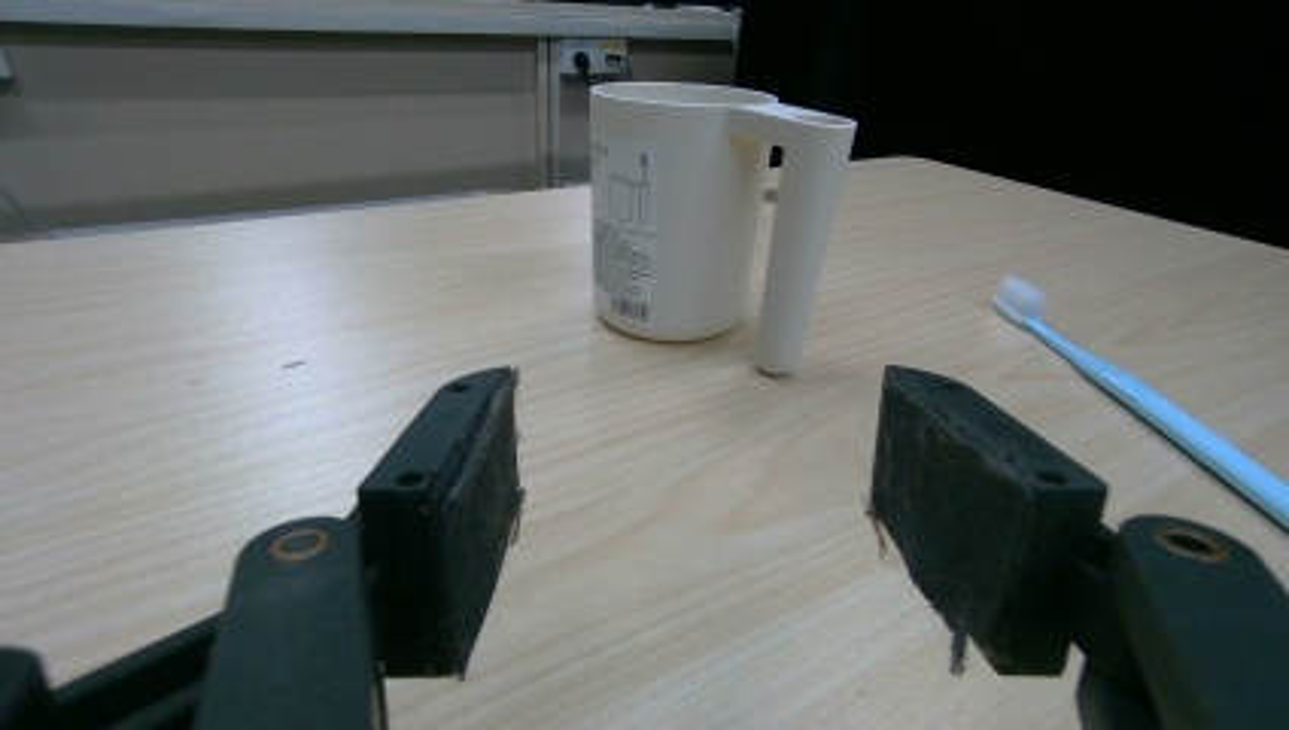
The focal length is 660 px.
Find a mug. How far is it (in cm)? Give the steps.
Position in the image: (682, 135)
Endpoints: (595, 191), (825, 247)
Apparent size = √((825 − 595)² + (247 − 191)²) = 237 px
Physical size ≈ 9.2 cm
Distance = focal length × physical size / apparent size = 660 × 9.2 / 237 = 25.6 cm
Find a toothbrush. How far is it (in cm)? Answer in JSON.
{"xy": [1016, 299], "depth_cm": 31.6}
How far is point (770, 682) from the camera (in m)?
0.142
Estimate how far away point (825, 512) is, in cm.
19.1
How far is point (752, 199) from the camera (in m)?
0.256
